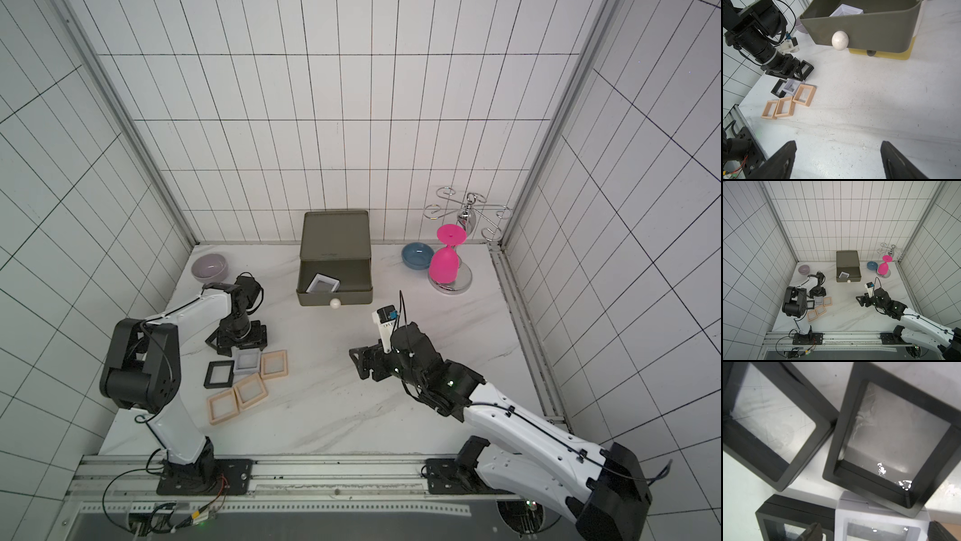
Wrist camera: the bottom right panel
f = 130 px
Q: The white brooch box @ x=880, y=538 to the spot at pixel x=936, y=516, how far?
a. 2.1 inches
b. 1.0 inches
A: a
Q: How far away from the viewer does the spot at pixel x=956, y=421 sit?
a. 0.2 inches
b. 2.1 inches
c. 1.0 inches
d. 0.5 inches
A: b
Q: Tell me whether the spot at pixel x=936, y=516 is closer to the camera than the white brooch box @ x=880, y=538.
a. No
b. Yes
A: b
Q: What depth does the camera see the spot at pixel x=752, y=368 at?
a. 3.6 inches
b. 2.3 inches
A: a
Q: What's the depth to the spot at pixel x=786, y=428?
a. 4.1 inches
b. 8.9 inches
c. 19.4 inches
d. 42.3 inches
A: a
Q: Say the depth of the spot at pixel x=857, y=443.
a. 3.6 inches
b. 1.8 inches
c. 7.3 inches
d. 14.9 inches
A: a
Q: How far do you reckon the spot at pixel x=956, y=421 is from the spot at pixel x=805, y=475?
a. 2.1 inches
b. 8.9 inches
c. 4.4 inches
d. 1.0 inches
A: c
Q: Need depth of the spot at pixel x=805, y=475 from the camera.
a. 4.7 inches
b. 8.2 inches
A: a
